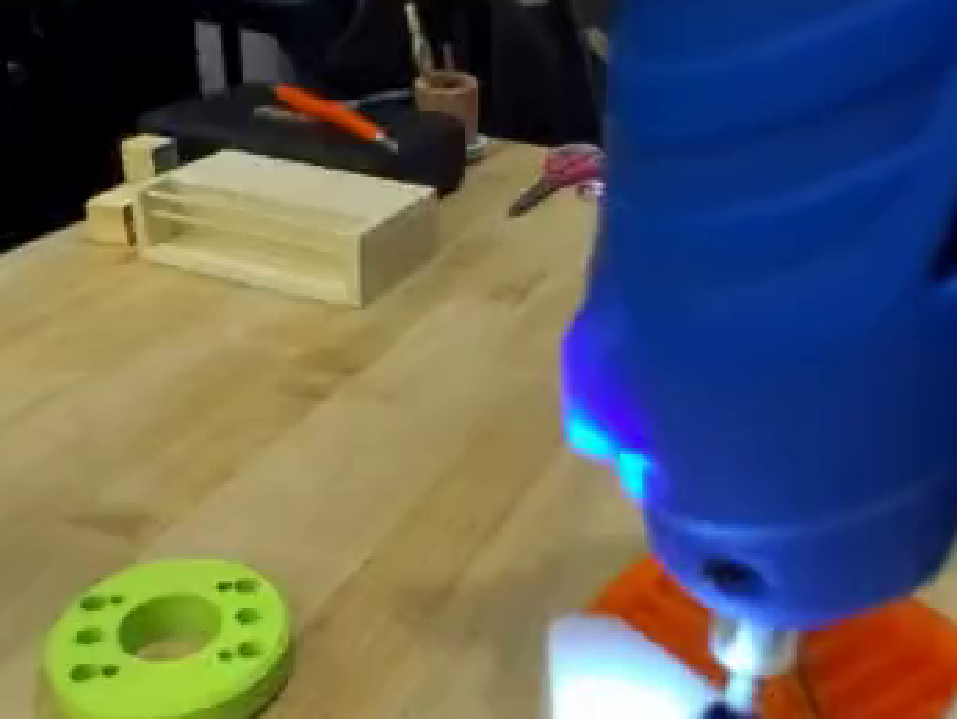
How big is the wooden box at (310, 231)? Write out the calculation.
True size ≈ 20.7 cm
Edges: (140, 200), (428, 254)
Size in pixels = √((428 − 140)² + (254 − 200)²) = 293 px
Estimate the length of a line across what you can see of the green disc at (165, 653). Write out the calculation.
True size ≈ 8.5 cm
Edges: (45, 674), (288, 633)
Size in pixels = √((288 − 45)² + (674 − 633)²) = 246 px
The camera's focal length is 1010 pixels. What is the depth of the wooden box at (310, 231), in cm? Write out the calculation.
Distance from the camera = focal length × true size ÷ size in pixels = 1010 × 20.7 ÷ 293 = 71.4 cm
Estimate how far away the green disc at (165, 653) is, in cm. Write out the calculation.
Distance from the camera = focal length × true size ÷ size in pixels = 1010 × 8.5 ÷ 246 = 34.9 cm
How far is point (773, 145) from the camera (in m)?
0.10
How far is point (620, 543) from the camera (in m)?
0.47
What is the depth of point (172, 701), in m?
0.35
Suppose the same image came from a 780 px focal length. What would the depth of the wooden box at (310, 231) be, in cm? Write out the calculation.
Distance from the camera = focal length × true size ÷ size in pixels = 780 × 20.7 ÷ 293 = 55.1 cm
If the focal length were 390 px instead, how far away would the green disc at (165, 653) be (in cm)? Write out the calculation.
Distance from the camera = focal length × true size ÷ size in pixels = 390 × 8.5 ÷ 246 = 13.5 cm
